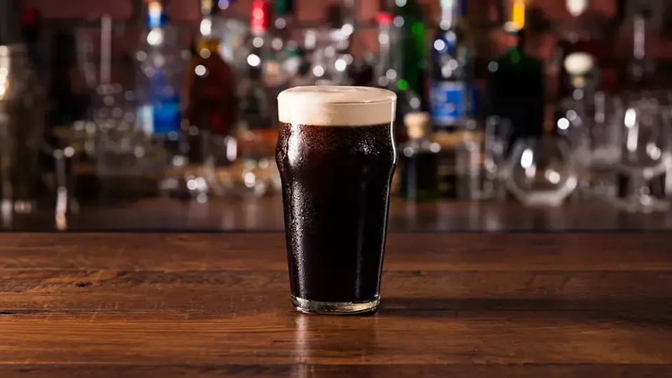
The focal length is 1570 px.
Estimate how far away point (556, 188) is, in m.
1.955
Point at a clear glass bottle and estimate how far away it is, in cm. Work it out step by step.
Pixel: (418, 161)
Endpoints: (417, 112), (419, 201)
Size in pixels = sqrt((419 - 417)^2 + (201 - 112)^2) = 89 px
True size ≈ 11.2 cm
Depth = focal length * true size / size in pixels = 1570 * 11.2 / 89 = 197.6 cm
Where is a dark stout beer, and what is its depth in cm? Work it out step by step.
Pixel: (334, 194)
Endpoints: (334, 311), (337, 87)
Size in pixels = sqrt((337 - 334)^2 + (311 - 87)^2) = 224 px
True size ≈ 15.9 cm
Depth = focal length * true size / size in pixels = 1570 * 15.9 / 224 = 111.4 cm
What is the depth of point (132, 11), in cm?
235.5
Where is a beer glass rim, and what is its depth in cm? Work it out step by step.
Pixel: (339, 95)
Endpoints: (279, 94), (395, 96)
Size in pixels = sqrt((395 - 279)^2 + (96 - 94)^2) = 116 px
True size ≈ 8.2 cm
Depth = focal length * true size / size in pixels = 1570 * 8.2 / 116 = 111.0 cm
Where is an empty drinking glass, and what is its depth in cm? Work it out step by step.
Pixel: (495, 157)
Endpoints: (493, 198), (498, 116)
Size in pixels = sqrt((498 - 493)^2 + (198 - 116)^2) = 82 px
True size ≈ 10.9 cm
Depth = focal length * true size / size in pixels = 1570 * 10.9 / 82 = 208.7 cm
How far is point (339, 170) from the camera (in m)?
1.102
